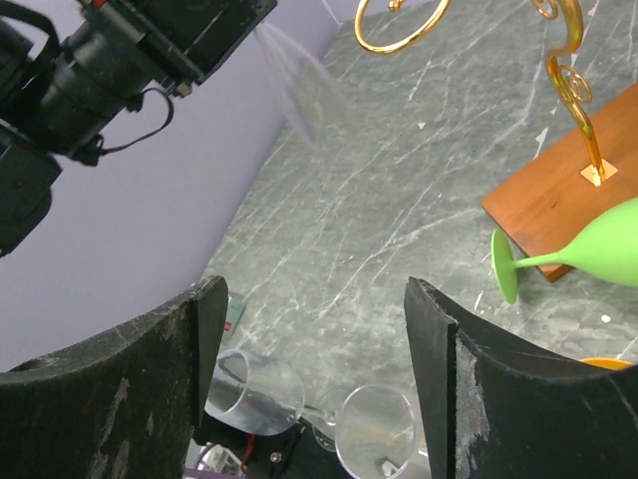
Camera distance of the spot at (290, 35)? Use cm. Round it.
86 cm
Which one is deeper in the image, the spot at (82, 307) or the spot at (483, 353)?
the spot at (82, 307)
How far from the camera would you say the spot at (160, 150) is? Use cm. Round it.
73 cm
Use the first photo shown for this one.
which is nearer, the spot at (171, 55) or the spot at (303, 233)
the spot at (171, 55)
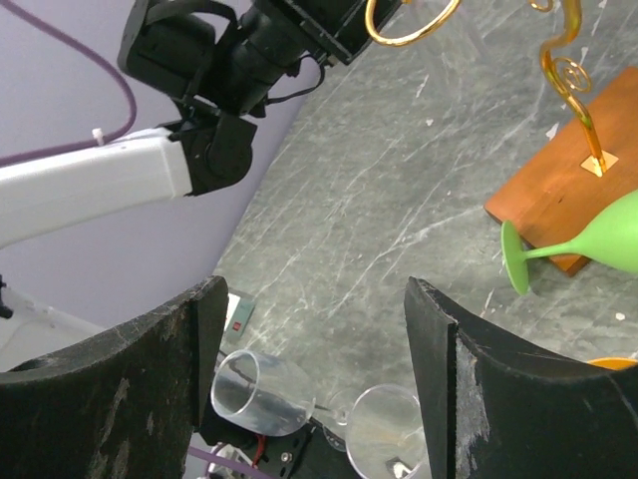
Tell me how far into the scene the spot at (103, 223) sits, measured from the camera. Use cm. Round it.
69 cm
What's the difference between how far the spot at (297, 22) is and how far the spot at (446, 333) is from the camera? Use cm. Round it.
23 cm
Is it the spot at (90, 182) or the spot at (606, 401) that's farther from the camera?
the spot at (90, 182)
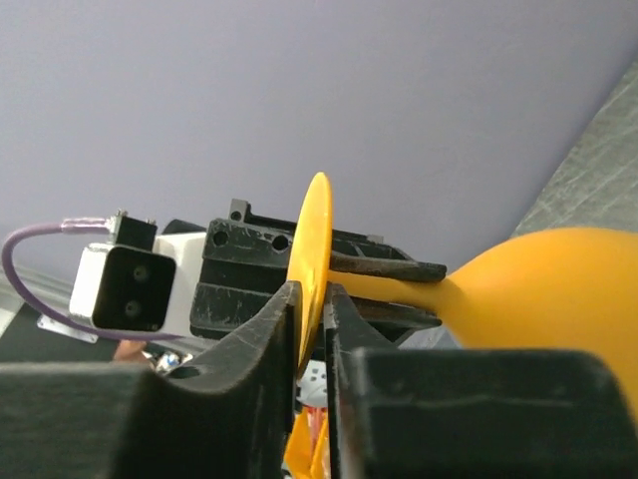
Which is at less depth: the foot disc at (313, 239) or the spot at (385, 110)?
the foot disc at (313, 239)
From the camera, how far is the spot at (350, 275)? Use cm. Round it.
17 cm
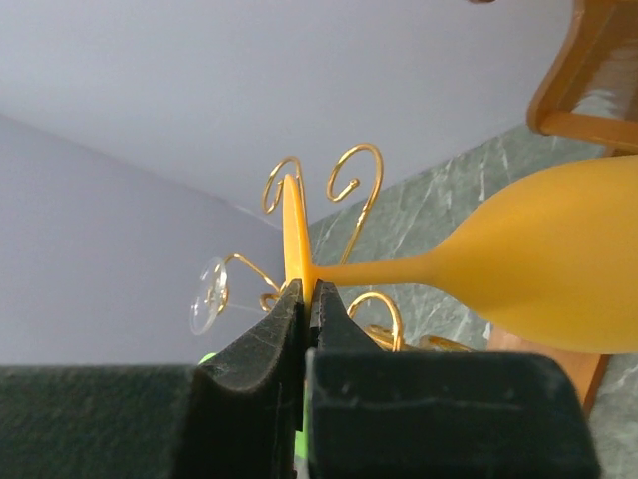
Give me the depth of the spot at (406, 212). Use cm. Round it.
73 cm
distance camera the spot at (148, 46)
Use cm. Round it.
58 cm
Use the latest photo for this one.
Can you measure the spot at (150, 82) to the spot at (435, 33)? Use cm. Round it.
41 cm
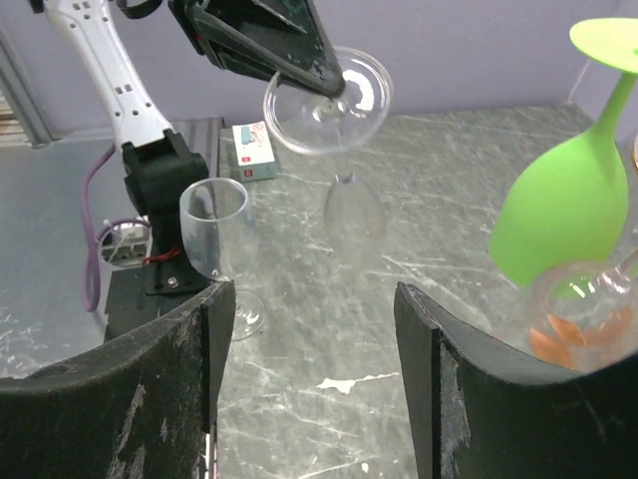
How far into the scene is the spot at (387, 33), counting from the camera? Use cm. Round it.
72 cm
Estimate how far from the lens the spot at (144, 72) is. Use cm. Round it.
72 cm
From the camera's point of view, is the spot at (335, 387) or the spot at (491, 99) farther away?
the spot at (491, 99)
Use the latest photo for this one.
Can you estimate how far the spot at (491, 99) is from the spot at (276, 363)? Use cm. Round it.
68 cm
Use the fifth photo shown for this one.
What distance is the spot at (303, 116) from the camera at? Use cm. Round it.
23 cm
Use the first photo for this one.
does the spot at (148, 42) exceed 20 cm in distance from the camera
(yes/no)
yes
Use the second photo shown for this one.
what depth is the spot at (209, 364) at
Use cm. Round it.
13 cm
